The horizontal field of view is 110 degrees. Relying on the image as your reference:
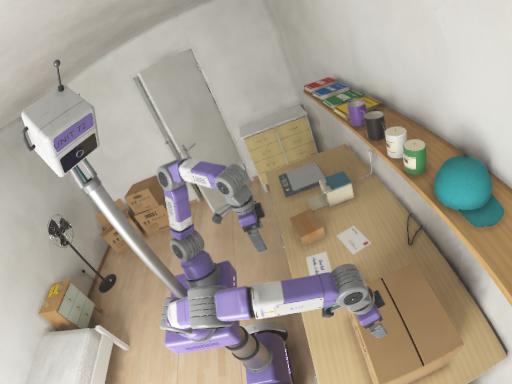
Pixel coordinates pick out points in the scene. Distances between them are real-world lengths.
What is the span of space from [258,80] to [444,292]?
2947 millimetres

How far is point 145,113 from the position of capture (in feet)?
10.283

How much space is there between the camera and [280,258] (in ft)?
8.135

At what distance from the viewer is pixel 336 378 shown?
2.505 ft

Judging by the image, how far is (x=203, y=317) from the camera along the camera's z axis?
489 mm

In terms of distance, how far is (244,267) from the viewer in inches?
100.41

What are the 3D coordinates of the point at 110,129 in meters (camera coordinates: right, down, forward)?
(-1.974, -0.848, 3.177)

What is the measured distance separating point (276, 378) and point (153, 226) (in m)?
2.837

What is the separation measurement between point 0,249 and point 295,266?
297.2 cm

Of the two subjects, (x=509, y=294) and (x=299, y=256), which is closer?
(x=509, y=294)

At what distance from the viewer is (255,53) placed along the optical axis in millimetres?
2887

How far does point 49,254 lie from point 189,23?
10.728ft

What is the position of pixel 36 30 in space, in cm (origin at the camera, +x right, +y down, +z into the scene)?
(-113.5, -83.5, 86.0)

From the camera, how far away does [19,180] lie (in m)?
2.376

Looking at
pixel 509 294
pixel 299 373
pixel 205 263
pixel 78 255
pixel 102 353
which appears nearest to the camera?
pixel 509 294

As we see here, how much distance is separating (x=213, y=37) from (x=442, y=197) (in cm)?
300.1

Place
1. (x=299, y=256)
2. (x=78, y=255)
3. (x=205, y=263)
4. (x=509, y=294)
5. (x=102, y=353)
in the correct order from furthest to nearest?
(x=78, y=255)
(x=102, y=353)
(x=299, y=256)
(x=205, y=263)
(x=509, y=294)

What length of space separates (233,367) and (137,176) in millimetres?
2892

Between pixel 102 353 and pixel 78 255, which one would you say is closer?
pixel 102 353

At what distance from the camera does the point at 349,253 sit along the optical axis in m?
1.204

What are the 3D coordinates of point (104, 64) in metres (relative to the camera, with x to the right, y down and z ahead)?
(-1.904, -1.603, 2.707)

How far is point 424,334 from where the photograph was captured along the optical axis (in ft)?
1.966
